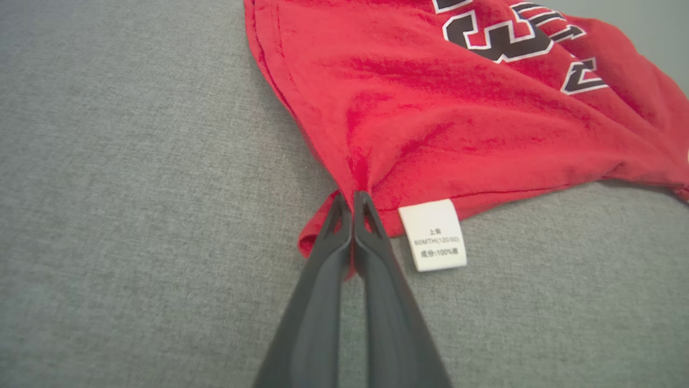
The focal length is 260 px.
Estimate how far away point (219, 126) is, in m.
0.135
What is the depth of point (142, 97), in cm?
13.6
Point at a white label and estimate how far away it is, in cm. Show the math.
Location: (433, 235)
Endpoints: (425, 203), (442, 269)
Span in the image = sqrt((442 - 425)^2 + (269 - 203)^2) = 68 px
Real span: about 3.0 cm
Depth = focal length * real span / span in the image = 260 * 3.0 / 68 = 11.5 cm
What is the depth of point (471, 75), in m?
0.178
